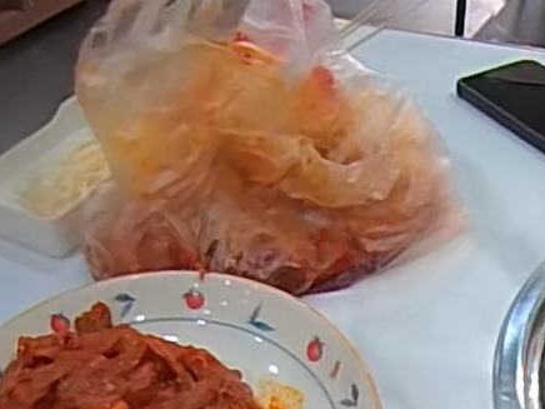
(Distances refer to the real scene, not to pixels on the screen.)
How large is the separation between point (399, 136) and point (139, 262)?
0.181m

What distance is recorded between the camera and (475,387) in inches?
17.67

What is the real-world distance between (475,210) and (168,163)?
0.726ft

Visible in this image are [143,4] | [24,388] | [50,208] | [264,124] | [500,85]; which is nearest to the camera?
[24,388]

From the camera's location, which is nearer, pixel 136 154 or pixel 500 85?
pixel 136 154

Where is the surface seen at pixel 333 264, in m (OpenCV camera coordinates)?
(0.037, 0.037, 0.510)

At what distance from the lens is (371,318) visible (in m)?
0.488

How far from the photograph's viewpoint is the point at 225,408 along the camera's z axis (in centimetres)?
40.3

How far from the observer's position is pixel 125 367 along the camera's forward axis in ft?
1.336

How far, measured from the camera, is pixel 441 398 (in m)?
0.444

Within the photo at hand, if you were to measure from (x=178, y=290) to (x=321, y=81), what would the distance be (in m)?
0.165

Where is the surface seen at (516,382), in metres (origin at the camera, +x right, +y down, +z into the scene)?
(0.133, 0.097, 0.452)

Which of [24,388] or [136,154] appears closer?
[24,388]

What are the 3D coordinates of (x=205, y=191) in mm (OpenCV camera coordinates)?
(-40, -8, 492)

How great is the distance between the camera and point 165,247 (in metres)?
0.476

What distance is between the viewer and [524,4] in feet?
6.682

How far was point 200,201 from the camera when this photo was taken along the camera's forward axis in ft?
1.604

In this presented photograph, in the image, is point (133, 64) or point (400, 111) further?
point (400, 111)

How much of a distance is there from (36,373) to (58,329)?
0.058 m

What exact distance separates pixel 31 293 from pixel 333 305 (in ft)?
0.674

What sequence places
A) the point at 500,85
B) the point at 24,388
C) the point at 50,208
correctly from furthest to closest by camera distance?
the point at 500,85
the point at 50,208
the point at 24,388

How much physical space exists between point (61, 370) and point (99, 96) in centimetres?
14.9

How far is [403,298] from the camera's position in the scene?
0.500 m
